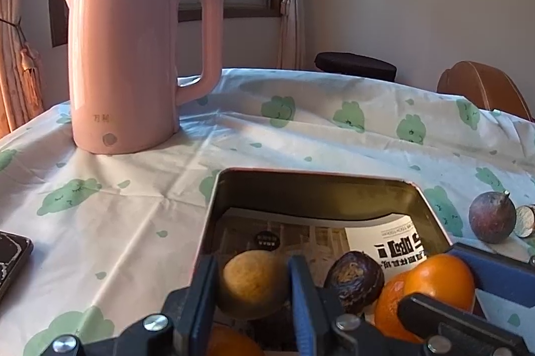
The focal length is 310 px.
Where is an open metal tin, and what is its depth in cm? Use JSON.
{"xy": [311, 178], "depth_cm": 21.8}
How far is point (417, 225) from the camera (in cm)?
20.2
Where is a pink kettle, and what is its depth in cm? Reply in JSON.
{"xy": [131, 61], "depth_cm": 28.6}
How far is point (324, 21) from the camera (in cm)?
225.1
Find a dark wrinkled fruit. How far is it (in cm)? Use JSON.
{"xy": [354, 281], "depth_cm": 16.1}
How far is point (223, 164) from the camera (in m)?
0.308
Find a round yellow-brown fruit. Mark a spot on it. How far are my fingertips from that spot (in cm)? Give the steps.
Where the fingertips would meet: pixel (251, 267), depth ~ 13.1 cm
Round yellow-brown fruit: pixel (253, 291), depth ~ 10.2 cm
Forward = object depth - fingertip depth = 10.2 - 13.1 = -2.9 cm
Right of the fingertips ~ 0.1 cm
Down from the fingertips ~ 0.1 cm
Distance = sqrt(forward**2 + right**2 + down**2) = sqrt((-2.9)**2 + 0.1**2 + 0.1**2) = 2.9 cm
